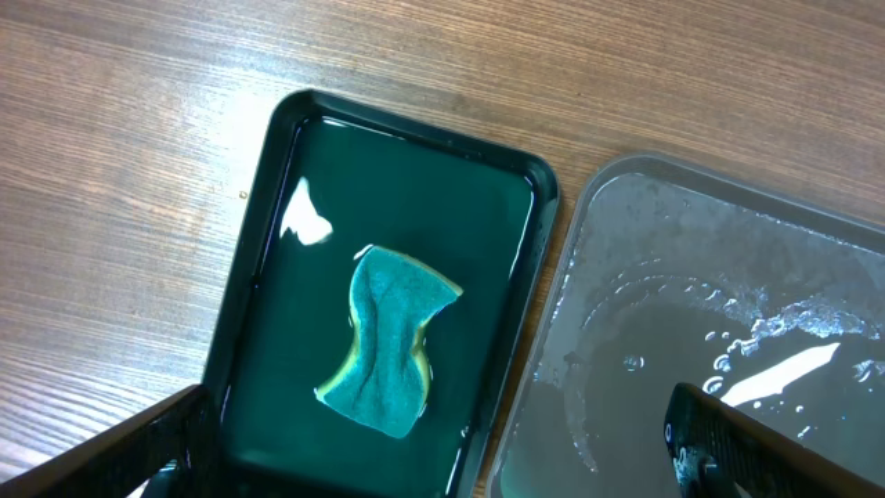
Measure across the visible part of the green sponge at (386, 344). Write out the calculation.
Real size: about 11.4 cm
Edges: (361, 423), (414, 260)
Apparent size = sqrt((414 - 361)^2 + (423 - 260)^2) = 171 px
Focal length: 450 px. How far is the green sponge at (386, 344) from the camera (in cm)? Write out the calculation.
Distance from the camera = focal length * real size / apparent size = 450 * 11.4 / 171 = 30.0 cm
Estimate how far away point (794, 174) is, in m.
0.334
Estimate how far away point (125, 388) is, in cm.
32.0
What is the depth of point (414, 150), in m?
0.316
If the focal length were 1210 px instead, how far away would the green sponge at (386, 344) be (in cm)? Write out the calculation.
Distance from the camera = focal length * real size / apparent size = 1210 * 11.4 / 171 = 80.7 cm
